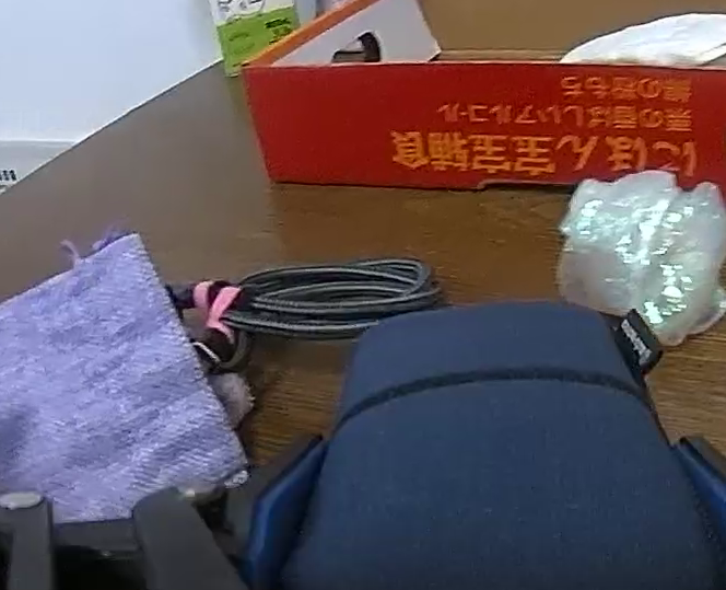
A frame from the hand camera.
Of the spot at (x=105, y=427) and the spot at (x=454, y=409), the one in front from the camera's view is the spot at (x=454, y=409).
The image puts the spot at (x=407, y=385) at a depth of 130 mm.
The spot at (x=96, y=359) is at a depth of 252 mm.
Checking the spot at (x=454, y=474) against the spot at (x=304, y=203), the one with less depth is the spot at (x=454, y=474).
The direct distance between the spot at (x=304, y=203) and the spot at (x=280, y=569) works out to 351 mm.
